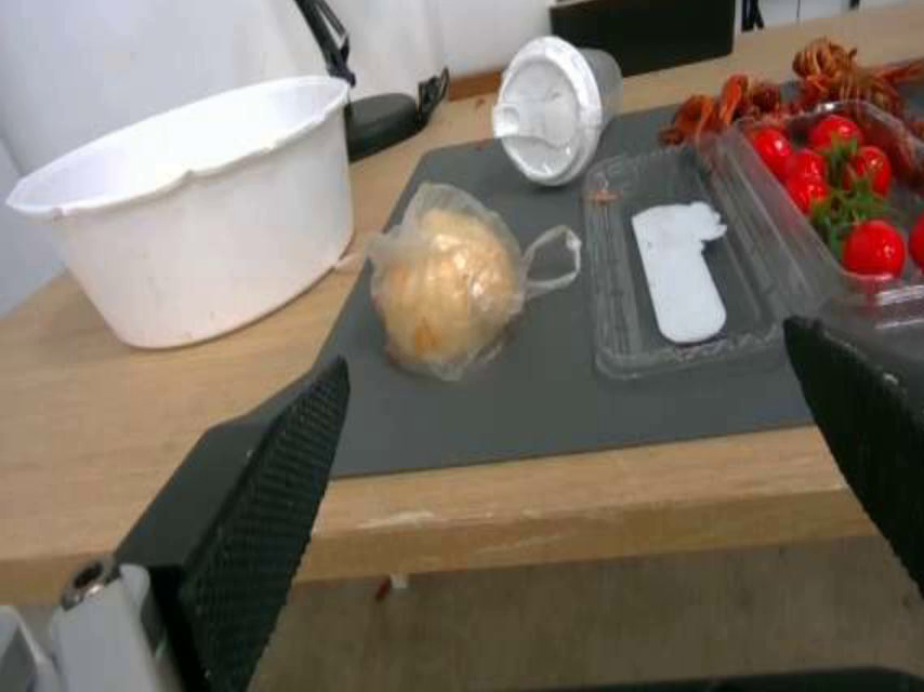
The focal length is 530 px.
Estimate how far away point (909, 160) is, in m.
0.32
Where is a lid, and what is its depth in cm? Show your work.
Pixel: (545, 117)
Endpoints: (498, 95), (601, 126)
Apparent span = √((601 − 498)² + (126 − 95)²) = 108 px
True span ≈ 8.7 cm
Distance from the camera = focal length × true span / apparent span = 530 × 8.7 / 108 = 42.7 cm
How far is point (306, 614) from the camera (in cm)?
118.1
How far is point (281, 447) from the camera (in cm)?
8.8
